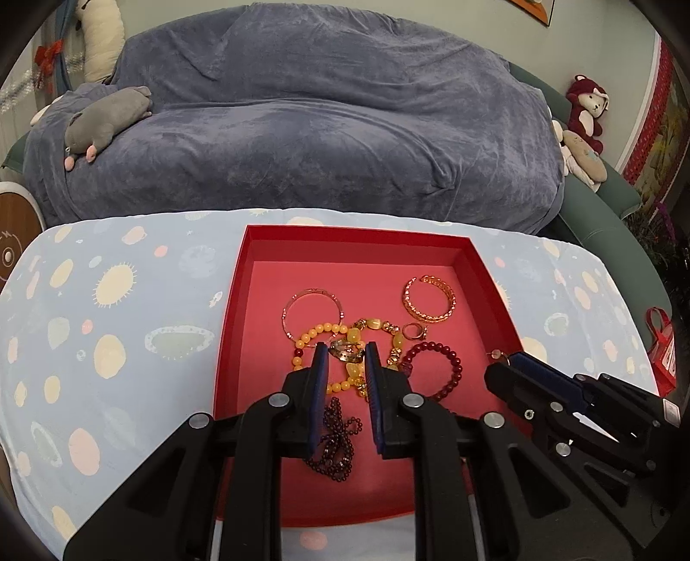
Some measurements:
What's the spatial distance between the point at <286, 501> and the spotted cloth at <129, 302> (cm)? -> 24.5 centimeters
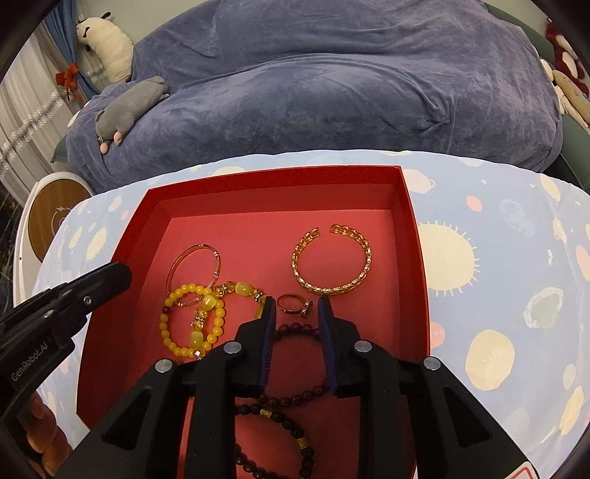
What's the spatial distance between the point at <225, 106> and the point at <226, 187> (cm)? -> 57.1 centimeters
